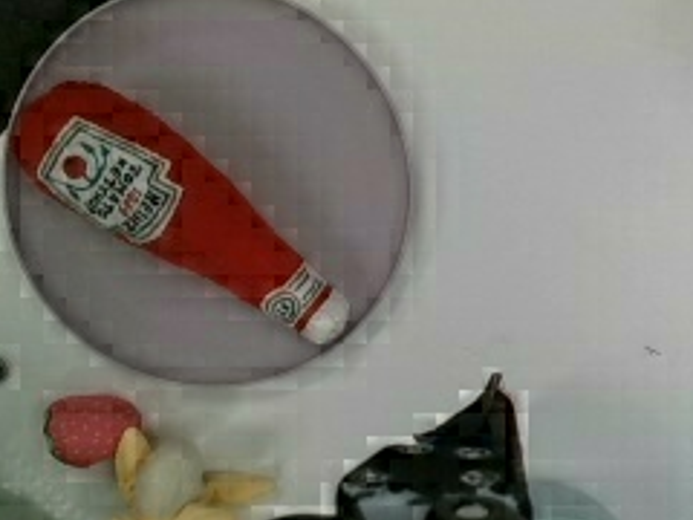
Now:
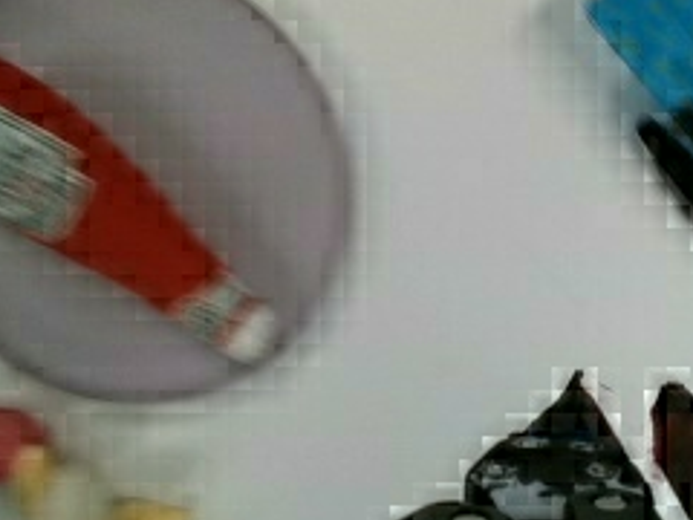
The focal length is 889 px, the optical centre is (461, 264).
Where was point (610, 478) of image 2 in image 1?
on the gripper
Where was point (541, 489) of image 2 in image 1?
on the gripper
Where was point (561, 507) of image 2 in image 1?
on the gripper
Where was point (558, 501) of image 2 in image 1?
on the gripper
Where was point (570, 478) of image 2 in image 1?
on the gripper
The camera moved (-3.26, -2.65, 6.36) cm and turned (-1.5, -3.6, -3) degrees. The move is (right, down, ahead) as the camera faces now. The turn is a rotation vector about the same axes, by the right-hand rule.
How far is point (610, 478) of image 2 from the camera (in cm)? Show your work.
In image 1: it moves with the camera, so can't triangulate
Depth ≈ 12.4 cm
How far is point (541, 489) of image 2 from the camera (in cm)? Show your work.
In image 1: it moves with the camera, so can't triangulate
Depth ≈ 11.9 cm
